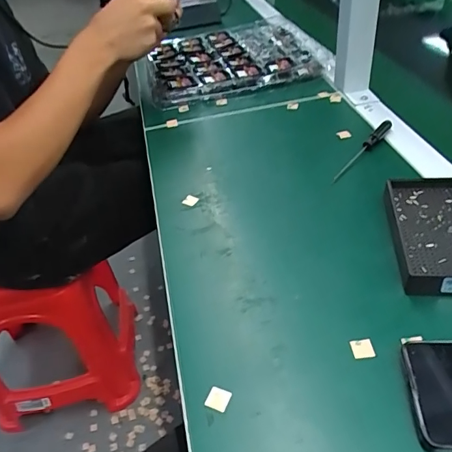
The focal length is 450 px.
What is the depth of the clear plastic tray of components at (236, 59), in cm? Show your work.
Edge pixels: (148, 82), (310, 49)
Actual size across the view ≈ 29.3 cm
Apparent size = sqrt((310 - 148)^2 + (82 - 49)^2) = 165 px
Depth = focal length * actual size / apparent size = 450 * 29.3 / 165 = 79.9 cm
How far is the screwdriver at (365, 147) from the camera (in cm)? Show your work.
Edge pixels: (332, 181), (391, 122)
Actual size across the view ≈ 10.0 cm
Apparent size = sqrt((391 - 332)^2 + (181 - 122)^2) = 83 px
Depth = focal length * actual size / apparent size = 450 * 10.0 / 83 = 54.2 cm
